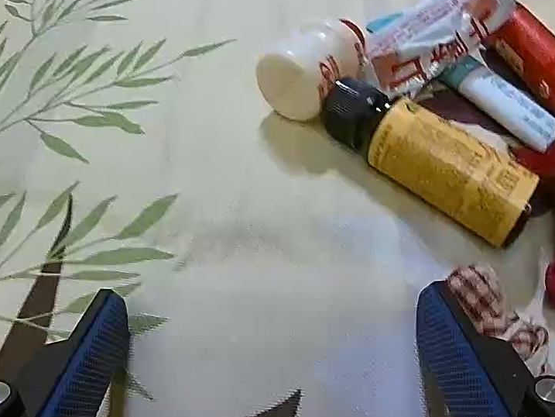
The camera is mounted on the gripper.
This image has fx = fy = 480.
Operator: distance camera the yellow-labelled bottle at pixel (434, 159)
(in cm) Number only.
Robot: 12.6
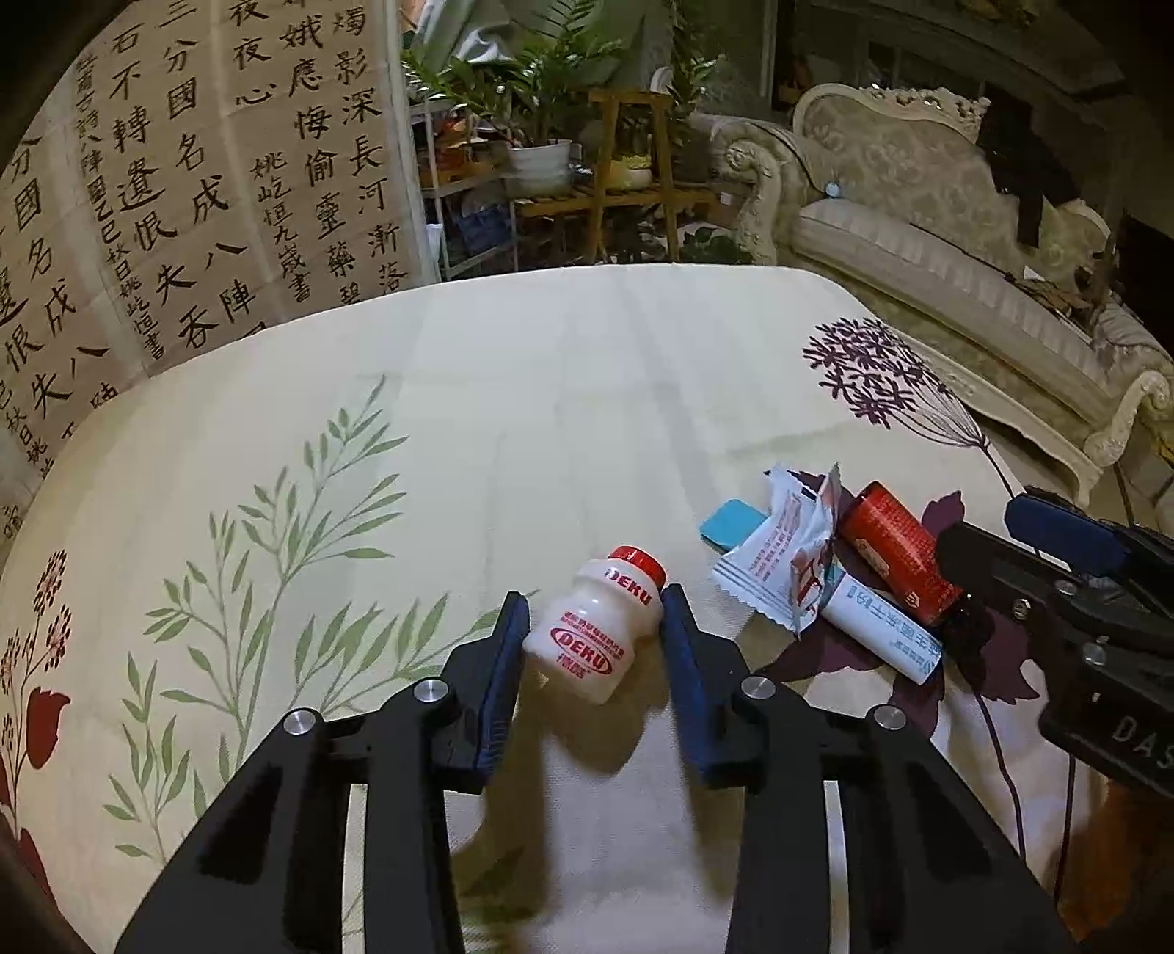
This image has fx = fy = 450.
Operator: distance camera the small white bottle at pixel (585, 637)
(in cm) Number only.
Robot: 9.9
